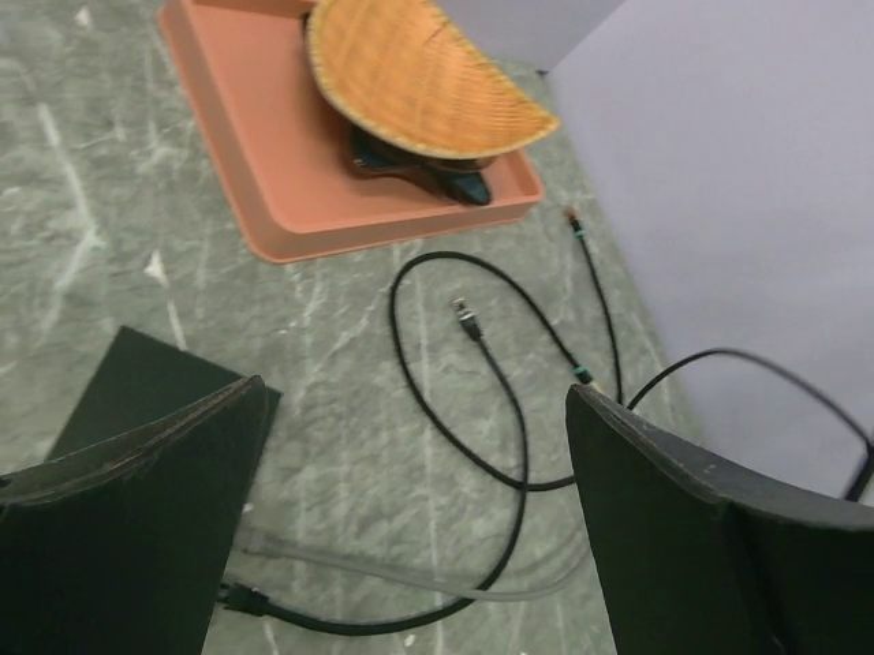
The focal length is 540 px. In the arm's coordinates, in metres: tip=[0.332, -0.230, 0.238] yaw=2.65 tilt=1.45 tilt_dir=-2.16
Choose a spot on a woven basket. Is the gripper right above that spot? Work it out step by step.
Woven basket: pixel (392, 62)
Where the gripper would land: (191, 518)
Offset right in the picture ≈ 0.063 m
Offset up in the picture ≈ 0.395 m
Picture right, in the arm's axes = (cos(yaw), sin(yaw)) = (cos(2.65), sin(2.65)) = (-0.882, 0.472)
Picture up, in the arm's axes = (-sin(yaw), cos(yaw)) = (-0.472, -0.882)
Move = offset right × picture right + offset up × picture up = 0.063 × (-0.882, 0.472) + 0.395 × (-0.472, -0.882) = (-0.242, -0.319) m
Goal = tip + move = (0.332, -0.230) + (-0.242, -0.319) = (0.090, -0.549) m
Length of the move = √((-0.242)² + (-0.319)²) = 0.400 m
Lined up (within 0.02 m)? 0.400 ≥ 0.02, so no
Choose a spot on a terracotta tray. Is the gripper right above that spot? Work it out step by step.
Terracotta tray: pixel (275, 137)
Where the gripper would land: (191, 518)
Offset right in the picture ≈ -0.011 m, ignoring height (the point only appears right of the landing spot because of the viewpoint)
Offset up in the picture ≈ 0.285 m
Picture right, in the arm's axes = (cos(yaw), sin(yaw)) = (cos(2.65), sin(2.65)) = (-0.882, 0.472)
Picture up, in the arm's axes = (-sin(yaw), cos(yaw)) = (-0.472, -0.882)
Move = offset right × picture right + offset up × picture up = -0.011 × (-0.882, 0.472) + 0.285 × (-0.472, -0.882) = (-0.125, -0.257) m
Goal = tip + move = (0.332, -0.230) + (-0.125, -0.257) = (0.207, -0.487) m
Length of the move = √((-0.125)² + (-0.257)²) = 0.286 m
Lined up (within 0.02 m)? 0.286 ≥ 0.02, so no
